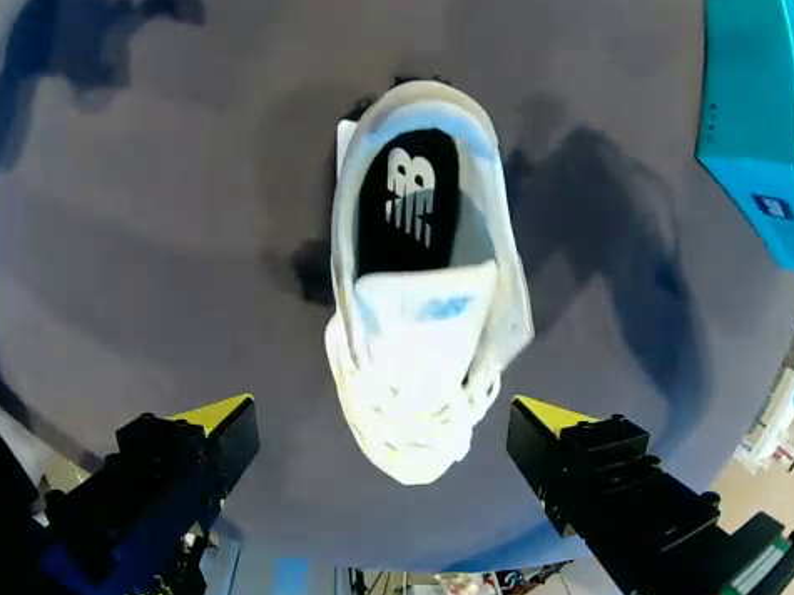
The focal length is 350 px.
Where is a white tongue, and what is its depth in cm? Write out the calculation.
Location: (422, 318)
Edges: (366, 334), (484, 321)
Size in pixels = √((484 − 366)² + (334 − 321)²) = 119 px
True size ≈ 5.7 cm
Distance from the camera = focal length × true size / size in pixels = 350 × 5.7 / 119 = 16.8 cm
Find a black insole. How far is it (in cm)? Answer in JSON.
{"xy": [412, 198], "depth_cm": 20.6}
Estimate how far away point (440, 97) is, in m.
0.125
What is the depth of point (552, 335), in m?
0.285
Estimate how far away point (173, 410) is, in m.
0.282
